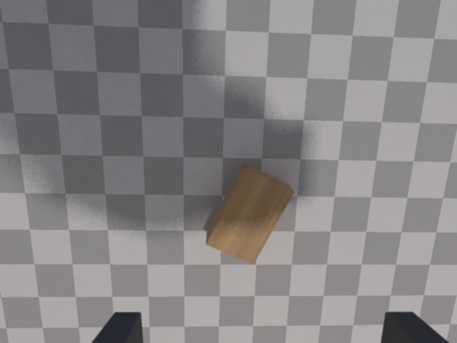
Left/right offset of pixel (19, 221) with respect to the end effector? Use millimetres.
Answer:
Left: 111 millimetres
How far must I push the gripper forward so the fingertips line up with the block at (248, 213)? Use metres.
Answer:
0.067 metres
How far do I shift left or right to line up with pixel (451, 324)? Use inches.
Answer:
Right: 4.7 inches
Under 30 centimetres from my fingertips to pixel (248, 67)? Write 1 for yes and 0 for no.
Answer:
1
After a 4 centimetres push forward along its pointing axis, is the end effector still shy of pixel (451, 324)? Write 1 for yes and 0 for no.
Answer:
1
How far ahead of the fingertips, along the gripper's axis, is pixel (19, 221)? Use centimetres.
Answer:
7.7 centimetres
